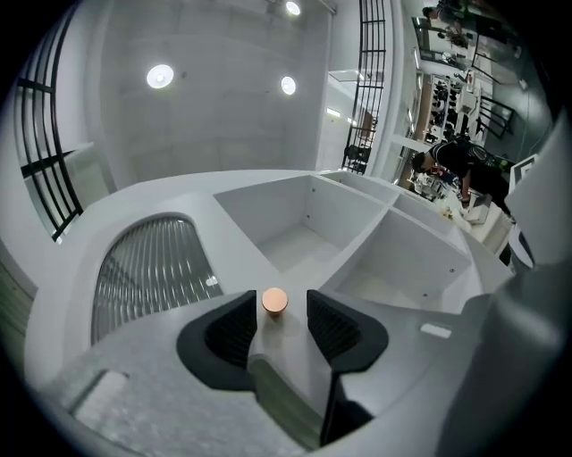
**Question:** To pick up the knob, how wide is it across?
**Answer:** 0.018 m.

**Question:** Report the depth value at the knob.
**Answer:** 0.080 m.

